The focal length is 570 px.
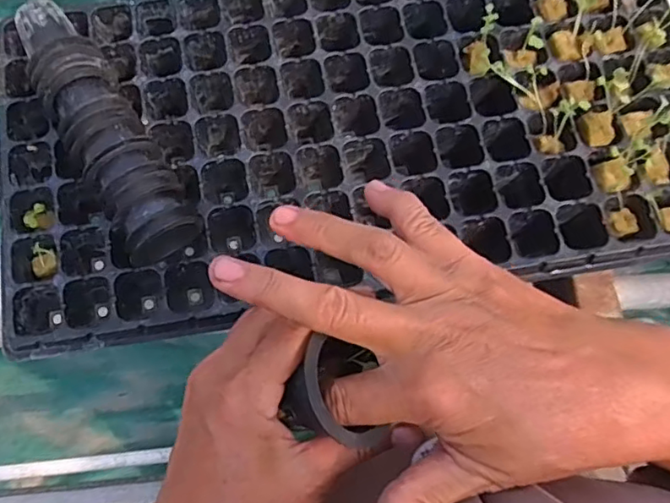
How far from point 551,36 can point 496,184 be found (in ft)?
0.424

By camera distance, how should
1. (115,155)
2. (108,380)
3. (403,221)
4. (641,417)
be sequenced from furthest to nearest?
(108,380)
(115,155)
(403,221)
(641,417)

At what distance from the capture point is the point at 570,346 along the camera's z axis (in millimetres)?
218

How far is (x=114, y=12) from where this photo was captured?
430 mm

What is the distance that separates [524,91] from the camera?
0.446 meters

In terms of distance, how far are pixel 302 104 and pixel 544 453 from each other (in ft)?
0.969

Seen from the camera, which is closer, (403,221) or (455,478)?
(455,478)

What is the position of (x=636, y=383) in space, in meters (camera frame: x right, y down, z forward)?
(0.102, 0.045, 0.213)

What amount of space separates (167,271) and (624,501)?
0.278 m

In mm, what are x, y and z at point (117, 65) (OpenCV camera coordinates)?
(-176, -150, 434)

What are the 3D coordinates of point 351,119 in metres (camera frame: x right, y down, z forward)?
(0.010, -0.104, 0.449)

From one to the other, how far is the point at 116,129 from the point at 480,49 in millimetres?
279

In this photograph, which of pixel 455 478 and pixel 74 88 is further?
pixel 74 88

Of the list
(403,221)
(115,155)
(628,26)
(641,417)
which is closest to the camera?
(641,417)

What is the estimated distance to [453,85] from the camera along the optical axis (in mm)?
443

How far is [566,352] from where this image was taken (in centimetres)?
21.7

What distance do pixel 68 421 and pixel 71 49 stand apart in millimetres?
1079

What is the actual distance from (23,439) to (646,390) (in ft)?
4.323

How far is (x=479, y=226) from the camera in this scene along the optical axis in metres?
0.423

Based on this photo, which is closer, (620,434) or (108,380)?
(620,434)

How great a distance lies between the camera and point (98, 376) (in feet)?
4.058

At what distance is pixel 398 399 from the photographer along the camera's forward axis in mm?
213

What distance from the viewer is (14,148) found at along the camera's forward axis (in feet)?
1.277
